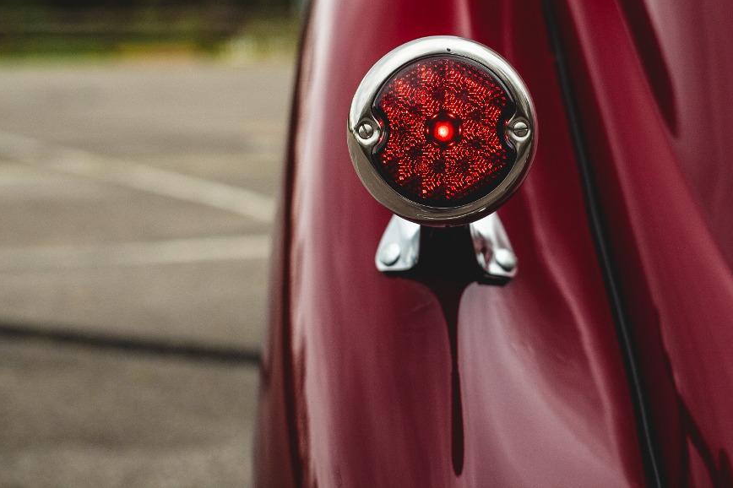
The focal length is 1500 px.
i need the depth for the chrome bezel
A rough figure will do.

41 in.

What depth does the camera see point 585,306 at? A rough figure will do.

45 in.

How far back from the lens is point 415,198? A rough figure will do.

41 in.

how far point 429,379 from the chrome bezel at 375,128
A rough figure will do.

8 in.

